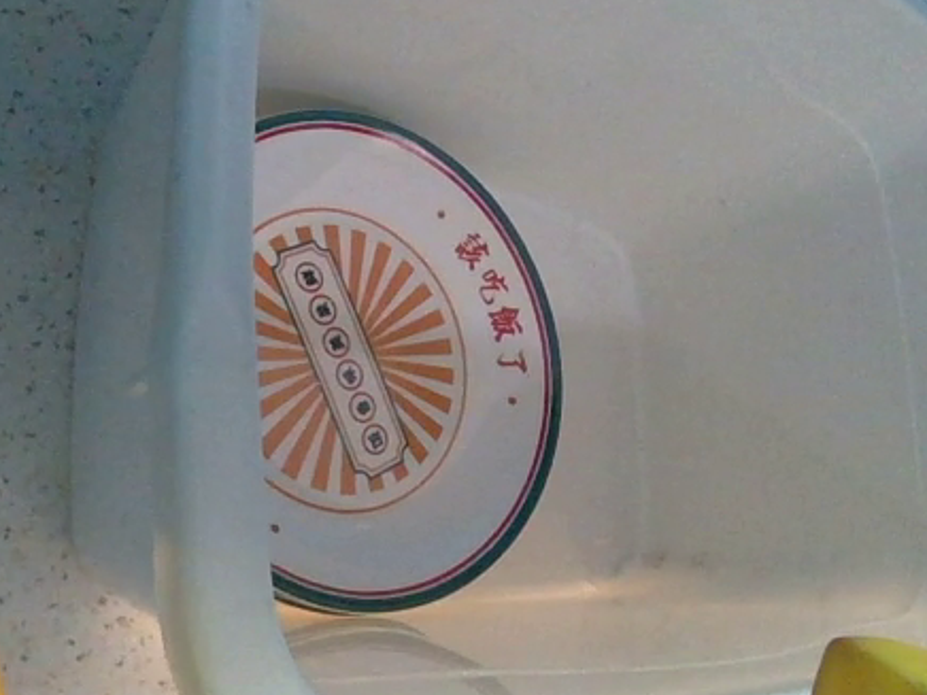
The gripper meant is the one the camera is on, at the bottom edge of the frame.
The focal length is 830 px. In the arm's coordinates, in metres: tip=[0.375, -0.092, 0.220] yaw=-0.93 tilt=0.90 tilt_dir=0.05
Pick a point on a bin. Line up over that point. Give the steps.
Bin: at (360, 362)
Going straight down, the gripper lands at: (280, 658)
Error right in the image ≈ 0.099 m
Error up in the image ≈ 0.088 m
Image right, in the arm's axes = (cos(yaw), sin(yaw)) = (cos(-0.93), sin(-0.93)) = (0.598, -0.802)
Image up, in the arm's axes = (-sin(yaw), cos(yaw)) = (0.802, 0.598)
Move = error right × image right + error up × image up = 0.099 × (0.598, -0.802) + 0.088 × (0.802, 0.598) = (0.130, -0.027) m
New position = tip + move = (0.375, -0.092) + (0.130, -0.027) = (0.505, -0.119) m
Distance to move = √(0.130² + (-0.027)²) = 0.133 m
Lined up before the move (within 0.02 m)? 0.133 ≥ 0.02, so no
